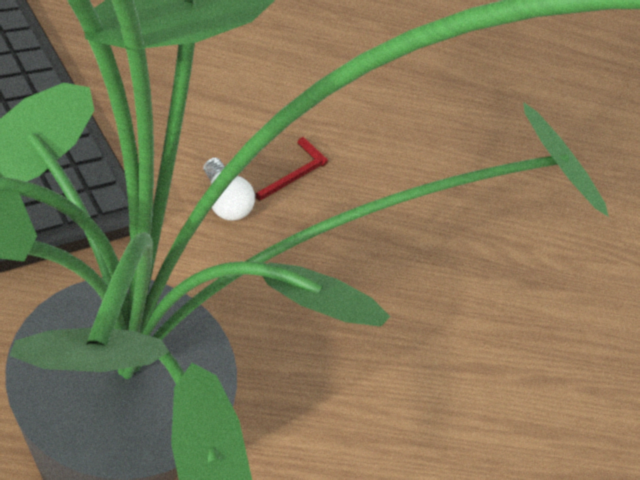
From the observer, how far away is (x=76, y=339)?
16.1cm

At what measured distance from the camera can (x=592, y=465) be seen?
454 mm

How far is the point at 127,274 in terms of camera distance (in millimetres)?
170

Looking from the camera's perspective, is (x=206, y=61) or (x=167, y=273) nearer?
(x=167, y=273)

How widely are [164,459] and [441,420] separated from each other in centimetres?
18.8

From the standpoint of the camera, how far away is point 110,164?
1.530 feet

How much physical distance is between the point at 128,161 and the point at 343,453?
247mm

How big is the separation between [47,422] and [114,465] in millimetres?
29

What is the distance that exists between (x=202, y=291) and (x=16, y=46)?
283 millimetres

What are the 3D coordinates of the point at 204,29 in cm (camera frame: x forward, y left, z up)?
(18.0, 2.6, 4.7)

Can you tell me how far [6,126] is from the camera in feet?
0.961

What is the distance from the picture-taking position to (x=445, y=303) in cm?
49.4

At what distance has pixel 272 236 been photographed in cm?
48.7

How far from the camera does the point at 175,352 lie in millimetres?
331

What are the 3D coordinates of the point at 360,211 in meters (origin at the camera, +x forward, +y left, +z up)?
(0.291, -0.014, 0.010)

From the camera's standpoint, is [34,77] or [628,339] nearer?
[34,77]

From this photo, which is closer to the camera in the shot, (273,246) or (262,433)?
(273,246)
